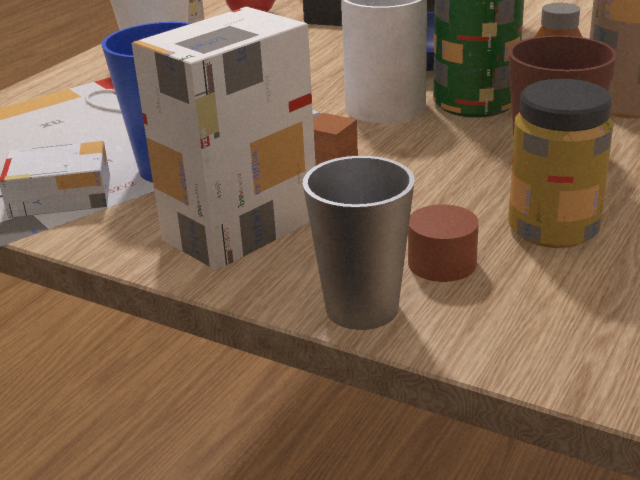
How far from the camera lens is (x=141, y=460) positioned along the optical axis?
137.3 cm

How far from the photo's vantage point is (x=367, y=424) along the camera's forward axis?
1418 millimetres

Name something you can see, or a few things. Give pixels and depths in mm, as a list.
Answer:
- mug (384, 59): 830 mm
- cup (360, 236): 542 mm

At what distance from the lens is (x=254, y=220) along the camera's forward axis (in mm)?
663

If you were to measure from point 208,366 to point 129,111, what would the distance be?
87.6cm

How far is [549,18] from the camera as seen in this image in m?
0.743

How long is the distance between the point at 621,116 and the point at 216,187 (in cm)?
41.6

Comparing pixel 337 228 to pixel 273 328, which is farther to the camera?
pixel 273 328

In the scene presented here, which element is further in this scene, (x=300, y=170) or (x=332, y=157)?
(x=332, y=157)

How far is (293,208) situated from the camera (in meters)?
0.688

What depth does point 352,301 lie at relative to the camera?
22.54 inches

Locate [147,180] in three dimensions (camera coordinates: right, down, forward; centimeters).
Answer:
(-14.5, -5.0, 78.0)

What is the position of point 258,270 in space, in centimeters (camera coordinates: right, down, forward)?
(-4.3, 2.1, 65.2)

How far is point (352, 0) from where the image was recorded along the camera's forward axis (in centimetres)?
86.4

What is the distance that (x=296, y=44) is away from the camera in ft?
2.077

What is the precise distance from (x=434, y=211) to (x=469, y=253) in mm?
41

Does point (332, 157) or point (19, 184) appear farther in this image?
point (332, 157)

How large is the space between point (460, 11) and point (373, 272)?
347 millimetres
